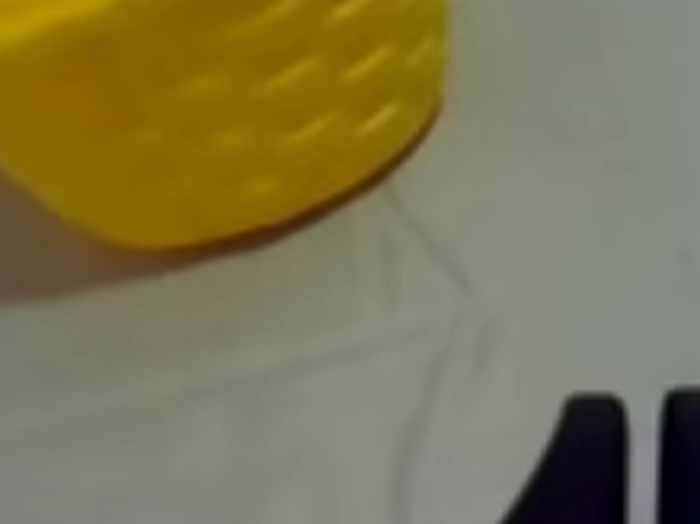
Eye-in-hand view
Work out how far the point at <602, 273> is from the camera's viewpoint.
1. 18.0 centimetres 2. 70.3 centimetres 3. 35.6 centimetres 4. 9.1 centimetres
3
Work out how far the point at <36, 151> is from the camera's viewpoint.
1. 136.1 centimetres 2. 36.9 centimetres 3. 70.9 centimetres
2
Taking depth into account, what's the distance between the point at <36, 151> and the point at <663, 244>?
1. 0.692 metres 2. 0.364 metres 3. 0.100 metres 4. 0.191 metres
4
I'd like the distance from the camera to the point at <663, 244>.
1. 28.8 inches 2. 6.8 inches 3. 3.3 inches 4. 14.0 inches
4
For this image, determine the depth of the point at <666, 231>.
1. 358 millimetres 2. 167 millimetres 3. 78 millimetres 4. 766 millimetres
1
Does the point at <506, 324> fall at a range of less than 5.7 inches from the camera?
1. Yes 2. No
2
